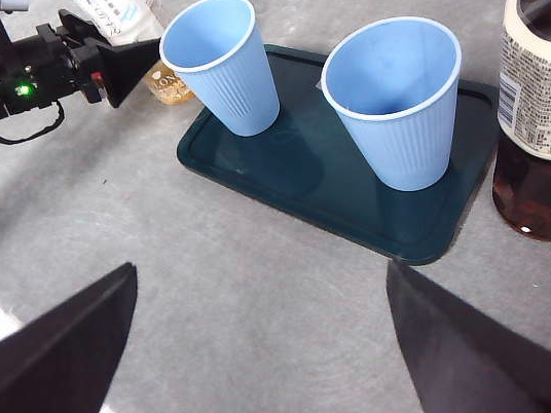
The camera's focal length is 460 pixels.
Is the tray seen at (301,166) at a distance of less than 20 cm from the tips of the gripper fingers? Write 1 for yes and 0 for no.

0

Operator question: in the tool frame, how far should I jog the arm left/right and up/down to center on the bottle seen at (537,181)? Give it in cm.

The gripper should go 15.0 cm right and 2.8 cm down.

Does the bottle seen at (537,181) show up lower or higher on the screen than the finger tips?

The bottle seen at (537,181) is higher in the photo.

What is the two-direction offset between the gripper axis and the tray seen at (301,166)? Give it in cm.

To center the tray seen at (301,166) on the tool axis, the gripper moves 3.5 cm right and 7.5 cm down.

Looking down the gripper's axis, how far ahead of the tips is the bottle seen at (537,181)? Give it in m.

0.130 m in the pointing direction.

